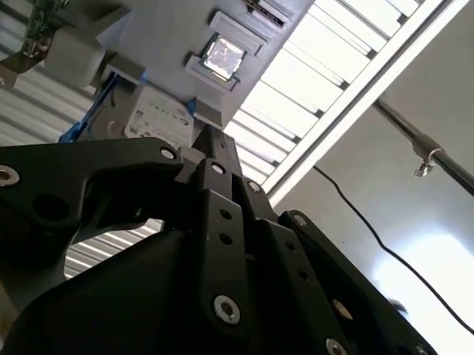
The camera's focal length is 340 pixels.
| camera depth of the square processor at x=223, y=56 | 33.3 centimeters |
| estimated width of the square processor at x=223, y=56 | 3.6 centimeters |
